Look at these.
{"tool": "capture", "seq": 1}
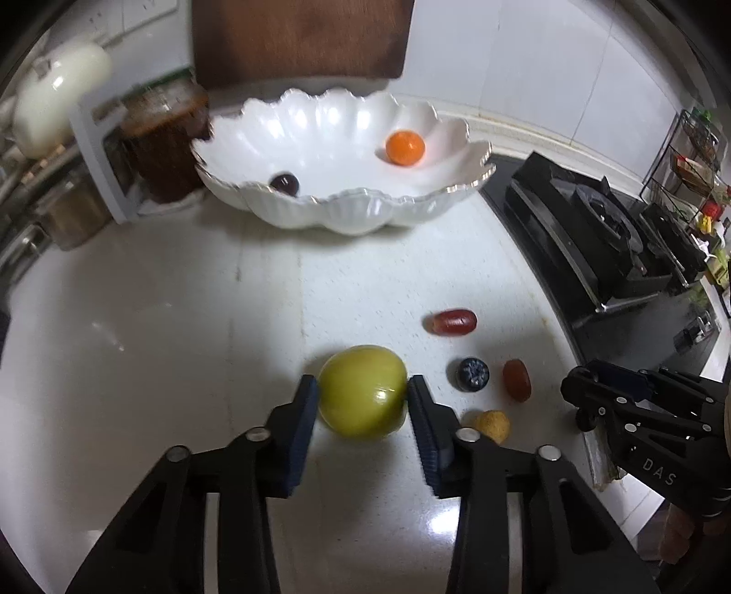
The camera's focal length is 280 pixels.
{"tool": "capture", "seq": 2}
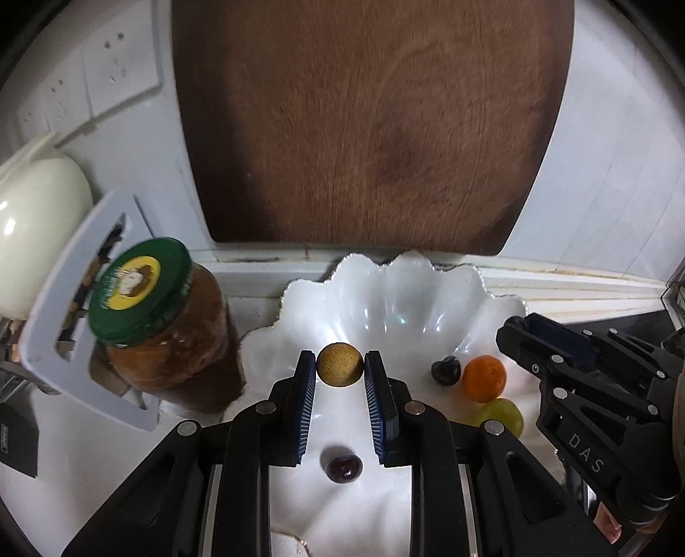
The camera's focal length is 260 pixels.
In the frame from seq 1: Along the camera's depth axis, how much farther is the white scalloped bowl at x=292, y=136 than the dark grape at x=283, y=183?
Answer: approx. 7.0 cm
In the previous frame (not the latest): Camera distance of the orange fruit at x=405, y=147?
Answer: approx. 26.4 cm
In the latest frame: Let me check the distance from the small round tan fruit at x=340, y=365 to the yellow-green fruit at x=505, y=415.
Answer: approx. 15.8 cm
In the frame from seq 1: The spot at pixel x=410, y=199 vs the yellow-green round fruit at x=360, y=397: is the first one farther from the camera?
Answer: yep
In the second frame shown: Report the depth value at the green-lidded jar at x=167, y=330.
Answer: approx. 12.2 cm
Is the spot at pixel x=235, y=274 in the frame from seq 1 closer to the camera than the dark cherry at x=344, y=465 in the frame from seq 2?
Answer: nope
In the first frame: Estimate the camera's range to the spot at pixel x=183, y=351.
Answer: approx. 16.2 cm
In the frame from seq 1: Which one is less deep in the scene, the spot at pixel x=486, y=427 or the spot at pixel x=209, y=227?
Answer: the spot at pixel x=486, y=427
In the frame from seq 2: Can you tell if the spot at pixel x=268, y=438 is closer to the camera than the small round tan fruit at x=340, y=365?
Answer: yep
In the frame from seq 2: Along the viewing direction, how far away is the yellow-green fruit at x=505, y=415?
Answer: approx. 16.5 cm
